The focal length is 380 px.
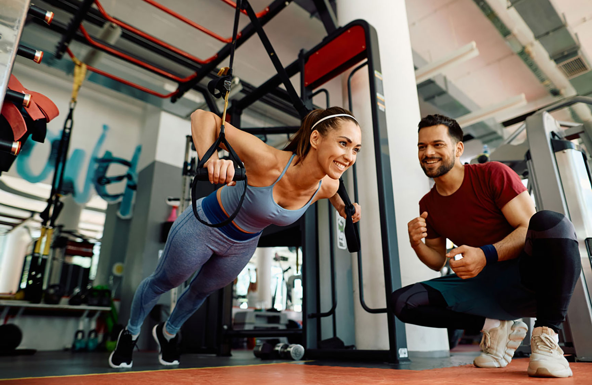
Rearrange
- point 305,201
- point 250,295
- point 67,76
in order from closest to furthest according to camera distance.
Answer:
1. point 305,201
2. point 67,76
3. point 250,295

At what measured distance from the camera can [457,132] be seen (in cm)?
169

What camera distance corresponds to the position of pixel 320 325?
2684 millimetres

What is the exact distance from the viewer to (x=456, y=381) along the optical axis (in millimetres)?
1143

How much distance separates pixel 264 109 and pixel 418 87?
254 cm

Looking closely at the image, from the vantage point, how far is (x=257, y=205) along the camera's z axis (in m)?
1.43

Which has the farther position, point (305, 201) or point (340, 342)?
point (340, 342)

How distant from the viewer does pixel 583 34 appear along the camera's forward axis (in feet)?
17.2

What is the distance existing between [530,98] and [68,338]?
7.88 metres

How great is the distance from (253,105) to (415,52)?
268 cm

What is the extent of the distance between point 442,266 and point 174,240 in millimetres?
1222

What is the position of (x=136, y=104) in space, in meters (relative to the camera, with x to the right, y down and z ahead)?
(-2.64, -1.45, 6.30)

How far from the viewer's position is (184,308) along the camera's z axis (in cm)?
192

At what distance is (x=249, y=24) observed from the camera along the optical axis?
3311 millimetres

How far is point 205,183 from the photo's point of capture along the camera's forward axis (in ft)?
12.9

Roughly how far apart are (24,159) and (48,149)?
0.30 meters

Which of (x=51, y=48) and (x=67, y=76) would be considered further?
(x=67, y=76)

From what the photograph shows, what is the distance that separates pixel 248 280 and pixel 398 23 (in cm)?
621

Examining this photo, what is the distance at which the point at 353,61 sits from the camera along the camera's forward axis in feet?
8.79

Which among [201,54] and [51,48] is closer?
[51,48]

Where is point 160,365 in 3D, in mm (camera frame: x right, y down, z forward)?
(-737, 941, 2070)

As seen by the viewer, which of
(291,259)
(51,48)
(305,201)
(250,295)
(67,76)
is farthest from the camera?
(291,259)

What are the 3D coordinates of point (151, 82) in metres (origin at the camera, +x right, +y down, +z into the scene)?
(-2.15, -1.64, 5.66)
